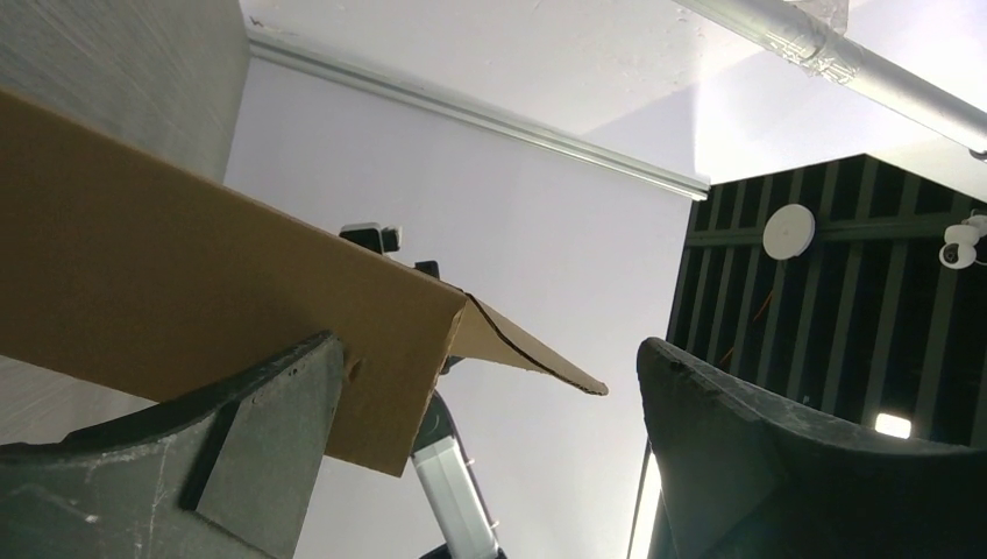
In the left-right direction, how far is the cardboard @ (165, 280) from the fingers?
Left: 0.080 meters
